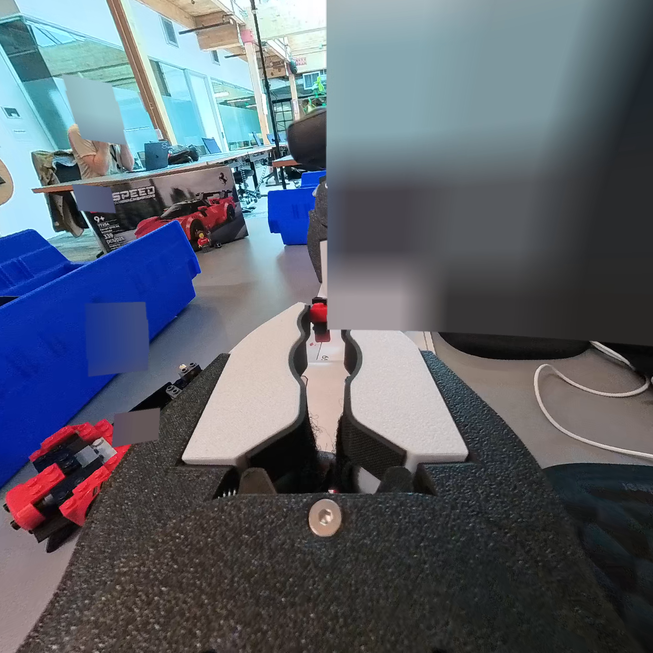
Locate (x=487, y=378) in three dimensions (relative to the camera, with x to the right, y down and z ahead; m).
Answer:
(0.127, 0.041, 0.219)

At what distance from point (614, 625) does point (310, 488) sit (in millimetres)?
141

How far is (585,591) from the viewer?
0.044m

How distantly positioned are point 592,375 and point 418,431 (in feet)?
0.748

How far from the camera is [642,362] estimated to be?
8.18 inches

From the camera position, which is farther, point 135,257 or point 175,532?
point 135,257

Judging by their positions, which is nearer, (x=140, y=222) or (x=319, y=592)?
(x=319, y=592)

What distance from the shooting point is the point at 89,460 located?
17.2cm

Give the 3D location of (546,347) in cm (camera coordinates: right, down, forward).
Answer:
(17.8, 1.7, 22.5)

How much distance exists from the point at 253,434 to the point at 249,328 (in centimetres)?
25.8

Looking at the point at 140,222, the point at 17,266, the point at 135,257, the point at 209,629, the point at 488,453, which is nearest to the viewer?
the point at 209,629

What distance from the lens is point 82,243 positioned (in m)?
3.361

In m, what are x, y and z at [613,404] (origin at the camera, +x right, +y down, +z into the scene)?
(0.195, 0.053, 0.189)

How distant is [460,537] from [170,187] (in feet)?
2.088

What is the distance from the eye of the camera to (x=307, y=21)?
187.32 inches

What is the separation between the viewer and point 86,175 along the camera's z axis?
2.395 meters

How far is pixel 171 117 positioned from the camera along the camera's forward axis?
4.757 m

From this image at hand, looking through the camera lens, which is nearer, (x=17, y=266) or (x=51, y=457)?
(x=51, y=457)

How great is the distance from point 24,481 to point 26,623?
3.70 inches

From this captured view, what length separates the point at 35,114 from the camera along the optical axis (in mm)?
3849

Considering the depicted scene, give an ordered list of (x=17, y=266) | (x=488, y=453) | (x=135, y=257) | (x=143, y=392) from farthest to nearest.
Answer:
(x=17, y=266) → (x=135, y=257) → (x=143, y=392) → (x=488, y=453)

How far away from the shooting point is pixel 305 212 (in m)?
0.500
